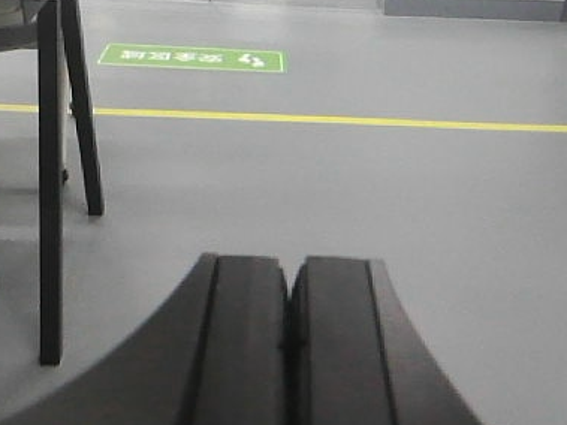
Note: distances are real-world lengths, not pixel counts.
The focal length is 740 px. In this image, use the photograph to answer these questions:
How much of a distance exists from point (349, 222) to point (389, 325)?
1.868 metres

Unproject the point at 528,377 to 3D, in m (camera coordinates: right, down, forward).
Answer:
(0.476, 0.319, 1.487)

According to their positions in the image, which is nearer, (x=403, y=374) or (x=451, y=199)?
(x=403, y=374)

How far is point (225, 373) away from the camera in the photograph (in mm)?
88

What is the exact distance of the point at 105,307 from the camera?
1591mm

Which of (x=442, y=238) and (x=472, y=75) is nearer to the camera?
(x=442, y=238)

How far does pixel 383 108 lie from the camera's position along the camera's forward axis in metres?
2.703

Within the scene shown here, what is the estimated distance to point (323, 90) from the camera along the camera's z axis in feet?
9.289

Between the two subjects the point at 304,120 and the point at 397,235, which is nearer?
the point at 397,235

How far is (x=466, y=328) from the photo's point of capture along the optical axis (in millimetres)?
1608

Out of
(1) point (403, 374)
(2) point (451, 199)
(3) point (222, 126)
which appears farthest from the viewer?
(3) point (222, 126)

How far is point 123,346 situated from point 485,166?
231.4 centimetres

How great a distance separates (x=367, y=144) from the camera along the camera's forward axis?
2.404 metres

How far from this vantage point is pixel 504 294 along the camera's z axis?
5.652 feet

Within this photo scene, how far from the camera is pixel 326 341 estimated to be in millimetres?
97

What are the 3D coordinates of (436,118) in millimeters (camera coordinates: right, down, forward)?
(547, -335, 2641)

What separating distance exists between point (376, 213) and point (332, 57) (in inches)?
54.18

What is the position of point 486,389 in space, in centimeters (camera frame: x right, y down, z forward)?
(38.6, 33.5, 145.4)

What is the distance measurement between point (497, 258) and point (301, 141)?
31.25 inches

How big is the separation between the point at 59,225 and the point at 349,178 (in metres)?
1.023

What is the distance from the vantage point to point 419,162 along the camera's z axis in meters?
2.310

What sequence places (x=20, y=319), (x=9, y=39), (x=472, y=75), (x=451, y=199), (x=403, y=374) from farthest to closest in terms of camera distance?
1. (x=472, y=75)
2. (x=451, y=199)
3. (x=9, y=39)
4. (x=20, y=319)
5. (x=403, y=374)

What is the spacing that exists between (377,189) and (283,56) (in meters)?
1.228
